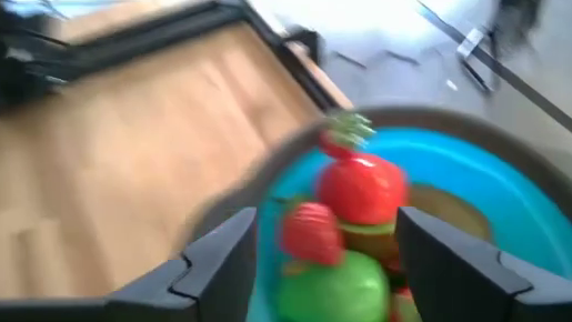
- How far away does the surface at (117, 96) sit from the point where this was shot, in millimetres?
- Roughly 541 mm from the viewpoint.
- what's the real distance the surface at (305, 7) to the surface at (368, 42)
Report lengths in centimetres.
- Around 46.2 cm, point to point.
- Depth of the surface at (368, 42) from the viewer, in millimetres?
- 1892 mm, roughly.
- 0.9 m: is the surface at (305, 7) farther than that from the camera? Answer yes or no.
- yes
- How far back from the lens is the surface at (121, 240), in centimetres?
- Estimated at 41.4 cm.
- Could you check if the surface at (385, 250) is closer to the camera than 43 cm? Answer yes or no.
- yes
